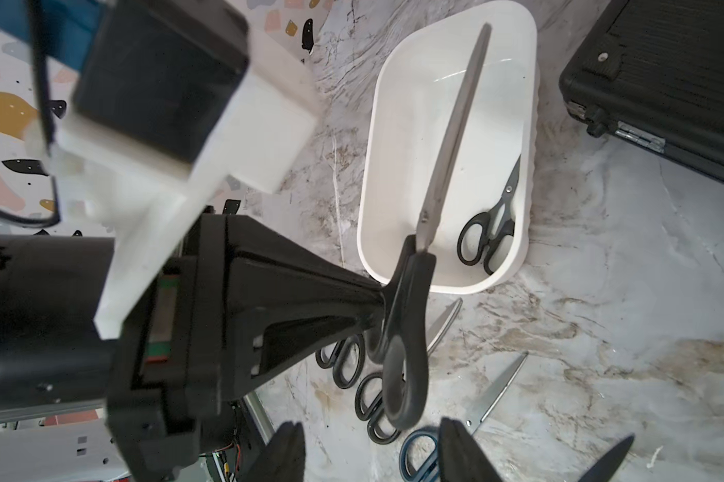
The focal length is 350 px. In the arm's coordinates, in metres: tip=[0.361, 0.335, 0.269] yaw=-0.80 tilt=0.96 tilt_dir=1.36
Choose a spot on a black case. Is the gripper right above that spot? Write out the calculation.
Black case: at (721, 66)
Spot straight below the gripper: (564, 382)
Error right in the picture ≈ 0.121 m
Error up in the picture ≈ 0.178 m
Picture right, in the arm's axes = (cos(yaw), sin(yaw)) = (cos(-0.80), sin(-0.80)) = (0.697, -0.717)
Picture up, in the arm's axes = (-sin(yaw), cos(yaw)) = (0.717, 0.697)
Move = error right × picture right + error up × picture up = 0.121 × (0.697, -0.717) + 0.178 × (0.717, 0.697) = (0.212, 0.037) m
New position = tip + move = (0.361, 0.335) + (0.212, 0.037) = (0.573, 0.372) m
Length of the move = √(0.212² + 0.037²) = 0.215 m
Lined up (within 0.02 m)? 0.215 ≥ 0.02, so no
